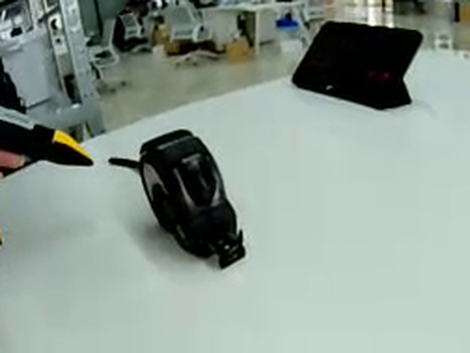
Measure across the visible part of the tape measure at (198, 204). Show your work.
Real span ≈ 11.4 cm
Opposite edges: (147, 140), (240, 257)
Apparent span = sqrt((240 - 147)^2 + (257 - 140)^2) = 149 px
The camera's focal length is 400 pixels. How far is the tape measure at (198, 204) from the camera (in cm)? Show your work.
Depth = focal length * real span / apparent span = 400 * 11.4 / 149 = 30.6 cm
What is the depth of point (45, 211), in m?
0.392
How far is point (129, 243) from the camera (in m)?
0.325
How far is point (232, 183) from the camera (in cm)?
39.2
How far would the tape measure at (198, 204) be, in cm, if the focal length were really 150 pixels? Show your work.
Depth = focal length * real span / apparent span = 150 * 11.4 / 149 = 11.5 cm
